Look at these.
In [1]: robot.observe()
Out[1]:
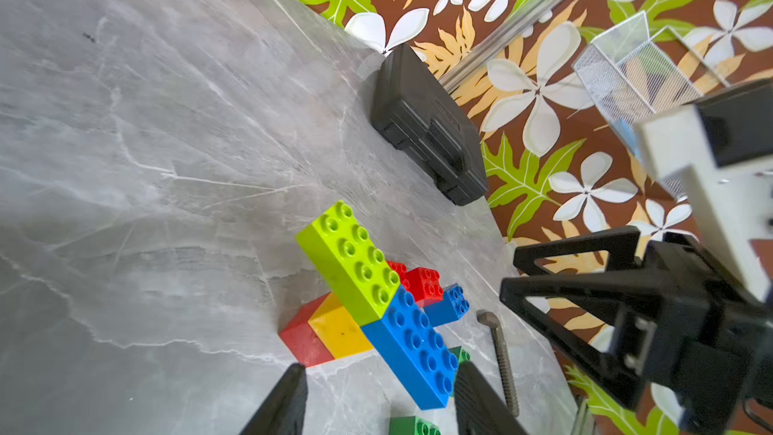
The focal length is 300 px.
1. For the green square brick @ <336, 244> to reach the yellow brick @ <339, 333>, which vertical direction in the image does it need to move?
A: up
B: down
B: down
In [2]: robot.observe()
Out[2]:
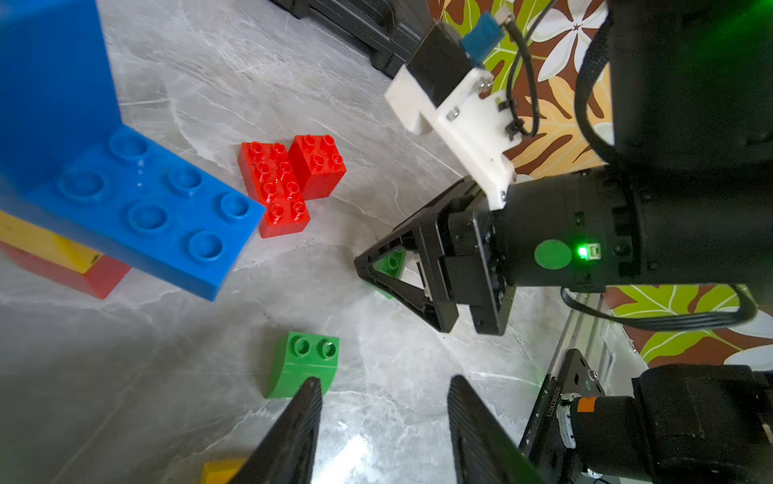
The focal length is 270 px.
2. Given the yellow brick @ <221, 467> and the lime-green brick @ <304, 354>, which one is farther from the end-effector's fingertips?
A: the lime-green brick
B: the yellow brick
B: the yellow brick
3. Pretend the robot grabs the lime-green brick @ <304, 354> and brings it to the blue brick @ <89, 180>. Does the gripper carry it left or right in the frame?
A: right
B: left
B: left
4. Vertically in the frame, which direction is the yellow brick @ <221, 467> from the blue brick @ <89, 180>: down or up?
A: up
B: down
B: down
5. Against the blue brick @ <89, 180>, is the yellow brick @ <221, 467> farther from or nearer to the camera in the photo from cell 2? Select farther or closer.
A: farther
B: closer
A: farther
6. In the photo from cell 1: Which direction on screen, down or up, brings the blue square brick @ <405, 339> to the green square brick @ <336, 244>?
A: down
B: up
B: up
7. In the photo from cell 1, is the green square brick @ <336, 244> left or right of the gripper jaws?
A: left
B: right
A: left
